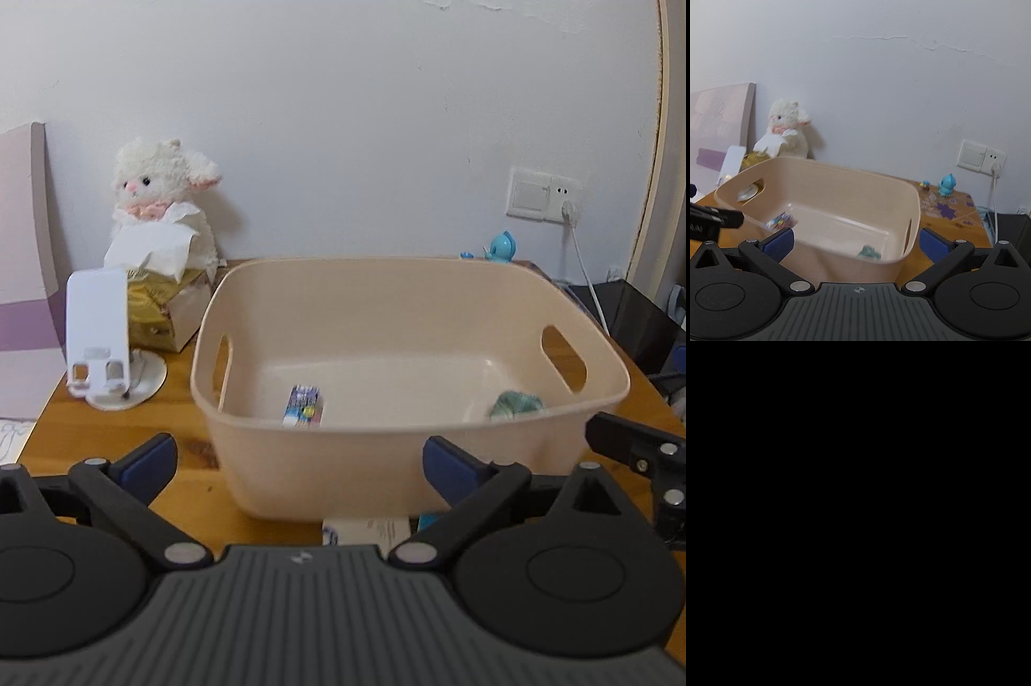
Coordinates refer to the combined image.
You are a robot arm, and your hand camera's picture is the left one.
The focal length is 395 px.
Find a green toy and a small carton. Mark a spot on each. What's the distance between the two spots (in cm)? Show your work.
Green toy: at (514, 403), depth ≈ 29.0 cm
Small carton: at (302, 406), depth ≈ 32.8 cm
Gap in the image plane ≈ 17.6 cm
Depth gap = 32.8 − 29.0 = 3.8 cm
Straight-line distance = √(gap in the image plane² + depth gap²) = √(17.6² + 3.8²) = 18.0 cm
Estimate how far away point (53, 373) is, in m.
0.61
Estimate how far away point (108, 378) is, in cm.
33.0
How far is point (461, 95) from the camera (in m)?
0.49
